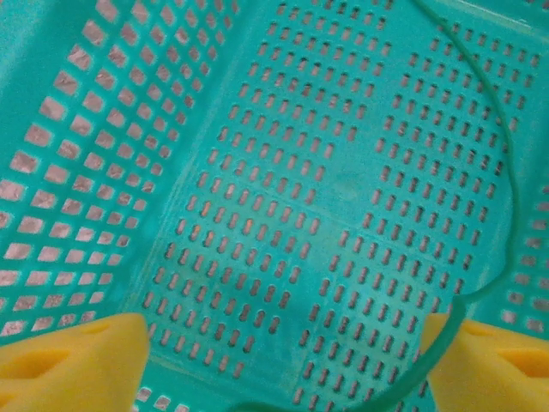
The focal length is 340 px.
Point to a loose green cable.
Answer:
[515,199]

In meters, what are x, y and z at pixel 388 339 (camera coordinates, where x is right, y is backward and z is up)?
(0.062, -0.190, -0.076)

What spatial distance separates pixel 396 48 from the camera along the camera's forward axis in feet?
0.692

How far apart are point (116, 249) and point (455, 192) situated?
0.194 m

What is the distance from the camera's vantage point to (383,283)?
0.633ft

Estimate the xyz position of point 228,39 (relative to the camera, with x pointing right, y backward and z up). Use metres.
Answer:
(-0.030, -0.202, 0.101)

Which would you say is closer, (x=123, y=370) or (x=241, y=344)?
(x=123, y=370)

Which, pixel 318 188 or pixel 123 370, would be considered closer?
pixel 123 370

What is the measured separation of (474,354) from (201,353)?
154mm

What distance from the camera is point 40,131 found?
116mm

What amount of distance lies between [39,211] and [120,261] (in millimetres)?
62

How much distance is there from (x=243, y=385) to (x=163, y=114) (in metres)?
0.152

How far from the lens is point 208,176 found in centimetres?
20.0

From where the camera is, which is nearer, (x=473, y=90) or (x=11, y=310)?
(x=11, y=310)

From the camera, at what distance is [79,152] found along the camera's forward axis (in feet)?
0.439

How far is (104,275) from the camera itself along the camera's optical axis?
17.5 centimetres

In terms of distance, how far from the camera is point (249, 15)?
20.9 cm

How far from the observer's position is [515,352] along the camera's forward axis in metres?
0.070
